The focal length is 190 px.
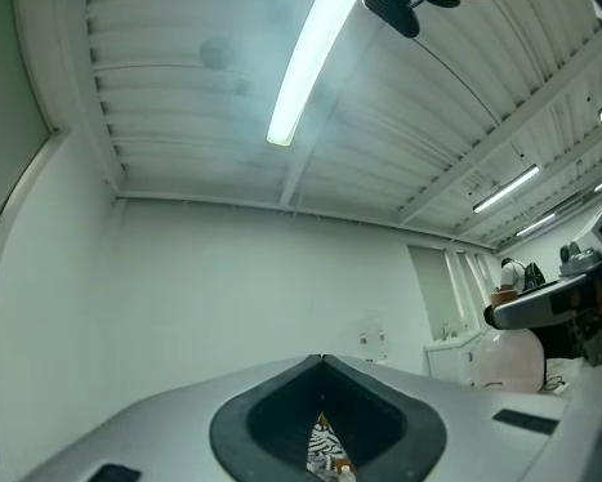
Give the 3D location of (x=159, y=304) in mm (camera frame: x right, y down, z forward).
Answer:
(-1339, 567, 1570)

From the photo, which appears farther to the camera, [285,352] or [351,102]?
[285,352]

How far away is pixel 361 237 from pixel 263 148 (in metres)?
1.754

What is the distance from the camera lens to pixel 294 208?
238.4 cm

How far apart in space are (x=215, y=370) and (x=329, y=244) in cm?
189.2

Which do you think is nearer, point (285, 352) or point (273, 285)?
point (285, 352)

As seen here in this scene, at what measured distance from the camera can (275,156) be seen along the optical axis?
1.973 meters

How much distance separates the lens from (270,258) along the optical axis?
215.4 cm

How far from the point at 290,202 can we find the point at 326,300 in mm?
1249

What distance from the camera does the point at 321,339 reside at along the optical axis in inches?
73.13

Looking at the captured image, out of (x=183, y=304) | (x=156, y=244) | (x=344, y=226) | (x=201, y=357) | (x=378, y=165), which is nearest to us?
(x=201, y=357)

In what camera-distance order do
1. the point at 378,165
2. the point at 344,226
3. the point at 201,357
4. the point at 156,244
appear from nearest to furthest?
the point at 201,357, the point at 156,244, the point at 378,165, the point at 344,226

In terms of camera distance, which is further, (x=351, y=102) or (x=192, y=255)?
(x=192, y=255)

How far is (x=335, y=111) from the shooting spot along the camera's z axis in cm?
155.6

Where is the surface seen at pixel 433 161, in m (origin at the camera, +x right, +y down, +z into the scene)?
(1.612, -1.020, 2.033)

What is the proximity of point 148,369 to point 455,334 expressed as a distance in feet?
13.218

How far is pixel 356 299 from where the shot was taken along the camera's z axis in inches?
87.03

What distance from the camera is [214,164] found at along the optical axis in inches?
77.59

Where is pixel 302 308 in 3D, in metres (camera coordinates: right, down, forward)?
(0.008, 0.713, 1.973)

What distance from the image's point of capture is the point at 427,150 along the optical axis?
6.214 ft

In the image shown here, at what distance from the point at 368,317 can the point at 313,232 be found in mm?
1241

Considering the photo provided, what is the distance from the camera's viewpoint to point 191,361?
1426 millimetres

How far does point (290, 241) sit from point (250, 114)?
55.34 inches
